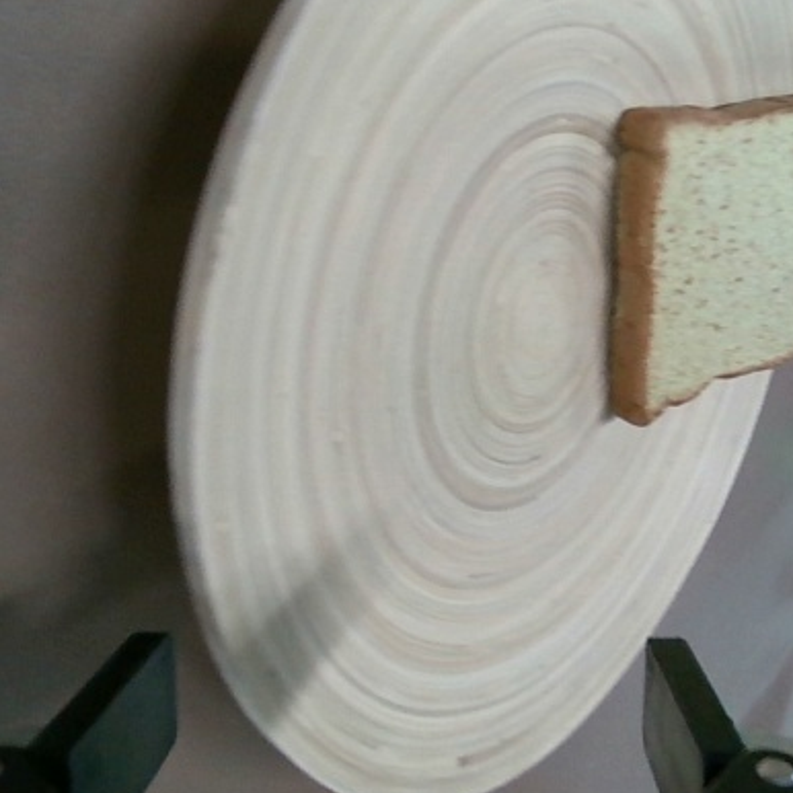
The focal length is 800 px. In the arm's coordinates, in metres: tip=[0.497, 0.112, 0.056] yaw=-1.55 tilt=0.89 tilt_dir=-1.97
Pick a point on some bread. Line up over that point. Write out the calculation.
Bread: at (750, 200)
Spot straight below the gripper: (308, 582)
Error right in the picture: about 0.201 m
Error up in the picture: about 0.056 m
Picture right, in the arm's axes = (cos(yaw), sin(yaw)) = (cos(-1.55), sin(-1.55)) = (0.021, -1.000)
Picture up, in the arm's axes = (-sin(yaw), cos(yaw)) = (1.000, 0.021)
Move = error right * picture right + error up * picture up = 0.201 * (0.021, -1.000) + 0.056 * (1.000, 0.021) = (0.060, -0.200) m
Goal = tip + move = (0.497, 0.112) + (0.060, -0.200) = (0.557, -0.088) m
Length of the move = sqrt(0.060^2 + (-0.200)^2) = 0.209 m
Lined up already (within 0.02 m)? 0.209 >= 0.02, so no
